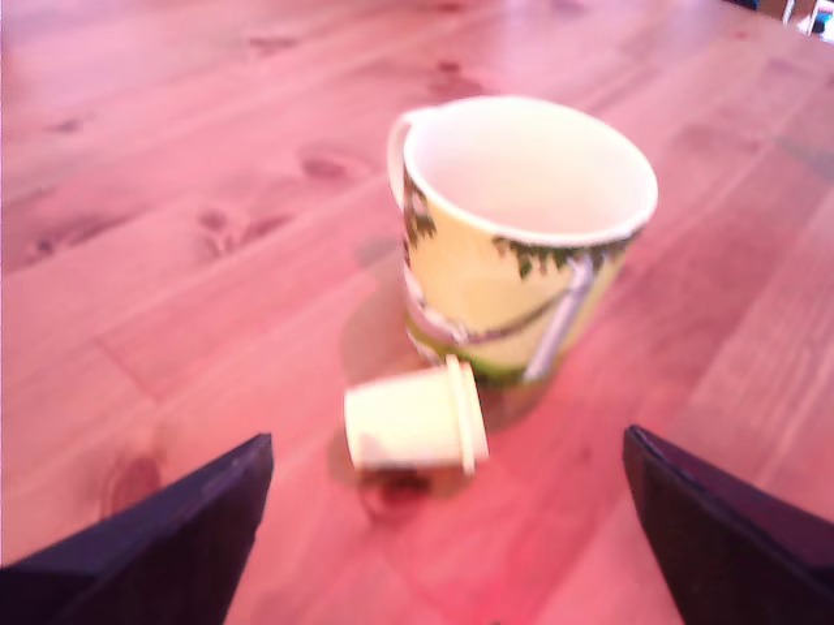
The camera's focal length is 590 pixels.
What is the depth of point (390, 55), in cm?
40.9
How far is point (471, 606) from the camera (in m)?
0.17
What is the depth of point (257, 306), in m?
0.24
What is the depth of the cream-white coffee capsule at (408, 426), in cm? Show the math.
Actual size ~ 4.4 cm
Opposite edges: (347, 439), (481, 411)
Apparent size = sqrt((481 - 347)**2 + (439 - 411)**2) = 137 px
Depth = focal length * actual size / apparent size = 590 * 4.4 / 137 = 18.9 cm
